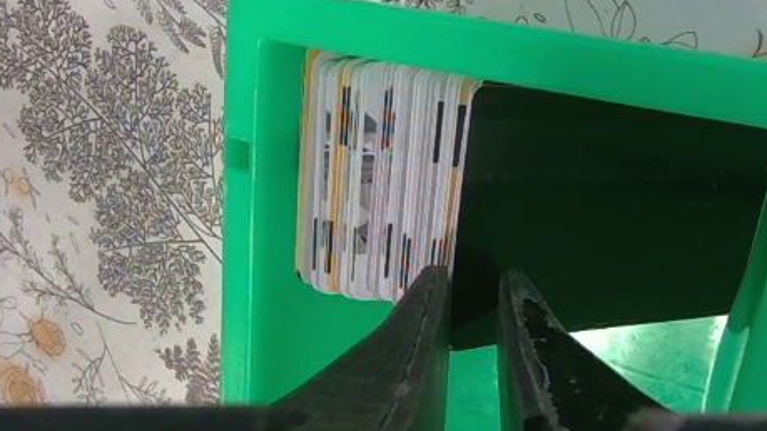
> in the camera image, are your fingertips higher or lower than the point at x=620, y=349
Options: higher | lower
higher
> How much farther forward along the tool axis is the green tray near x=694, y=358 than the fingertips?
13 mm
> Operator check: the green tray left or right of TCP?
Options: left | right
right
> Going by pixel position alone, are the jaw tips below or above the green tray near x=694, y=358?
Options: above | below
above
